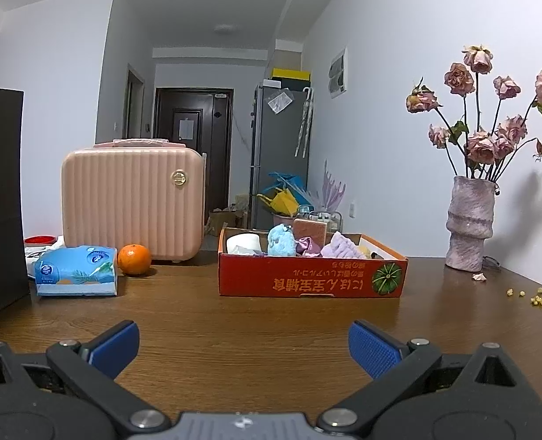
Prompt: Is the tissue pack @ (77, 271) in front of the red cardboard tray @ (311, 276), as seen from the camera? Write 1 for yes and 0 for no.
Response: 1

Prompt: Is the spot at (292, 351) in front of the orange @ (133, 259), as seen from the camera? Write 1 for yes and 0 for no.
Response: 1

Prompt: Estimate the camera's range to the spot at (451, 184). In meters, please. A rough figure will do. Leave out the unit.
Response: 1.14

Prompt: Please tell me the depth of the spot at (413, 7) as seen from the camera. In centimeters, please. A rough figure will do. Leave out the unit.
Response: 127

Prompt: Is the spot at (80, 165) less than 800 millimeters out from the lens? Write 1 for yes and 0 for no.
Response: 1

